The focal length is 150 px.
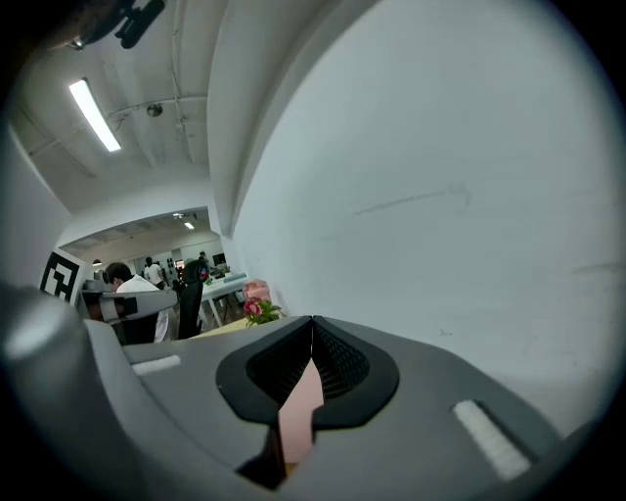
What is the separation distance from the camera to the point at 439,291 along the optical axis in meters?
0.108

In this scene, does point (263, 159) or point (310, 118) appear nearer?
point (310, 118)

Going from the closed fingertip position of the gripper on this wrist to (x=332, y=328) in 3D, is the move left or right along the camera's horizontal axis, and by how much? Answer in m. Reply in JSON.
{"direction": "right", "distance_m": 0.019}

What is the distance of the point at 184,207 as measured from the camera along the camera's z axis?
2259 mm

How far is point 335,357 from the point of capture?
75 mm

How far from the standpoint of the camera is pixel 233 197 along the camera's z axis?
103.6cm

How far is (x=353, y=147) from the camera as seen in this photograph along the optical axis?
0.154 meters

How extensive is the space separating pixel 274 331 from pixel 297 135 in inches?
11.79

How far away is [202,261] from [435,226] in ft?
3.797

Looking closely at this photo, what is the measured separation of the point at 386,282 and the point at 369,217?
78mm

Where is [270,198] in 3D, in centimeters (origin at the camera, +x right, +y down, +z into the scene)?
(-12.5, -13.2, 41.1)

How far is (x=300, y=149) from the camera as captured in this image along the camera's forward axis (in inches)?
9.48

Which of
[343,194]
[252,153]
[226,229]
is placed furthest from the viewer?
[226,229]

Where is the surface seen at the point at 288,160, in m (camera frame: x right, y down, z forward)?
(-0.054, -0.175, 0.287)

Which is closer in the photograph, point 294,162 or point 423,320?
point 423,320

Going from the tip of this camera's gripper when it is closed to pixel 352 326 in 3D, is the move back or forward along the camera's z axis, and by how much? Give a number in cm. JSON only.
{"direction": "back", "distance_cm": 2.0}

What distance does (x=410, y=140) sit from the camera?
0.102 m

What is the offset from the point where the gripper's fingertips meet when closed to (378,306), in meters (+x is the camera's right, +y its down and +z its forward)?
(0.092, 0.030, 0.068)

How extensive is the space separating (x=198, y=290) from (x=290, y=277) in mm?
833

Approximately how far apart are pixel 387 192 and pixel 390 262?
0.075m

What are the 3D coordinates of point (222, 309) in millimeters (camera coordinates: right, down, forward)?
(-1854, 1363, 2573)

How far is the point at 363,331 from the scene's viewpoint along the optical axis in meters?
0.079

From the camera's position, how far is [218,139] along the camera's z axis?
423mm

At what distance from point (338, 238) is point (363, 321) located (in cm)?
13.3

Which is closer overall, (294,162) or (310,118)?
(310,118)

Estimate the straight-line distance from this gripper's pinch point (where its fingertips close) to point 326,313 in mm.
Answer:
211

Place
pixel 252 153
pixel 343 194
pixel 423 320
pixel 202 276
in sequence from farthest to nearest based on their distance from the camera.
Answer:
1. pixel 202 276
2. pixel 252 153
3. pixel 343 194
4. pixel 423 320
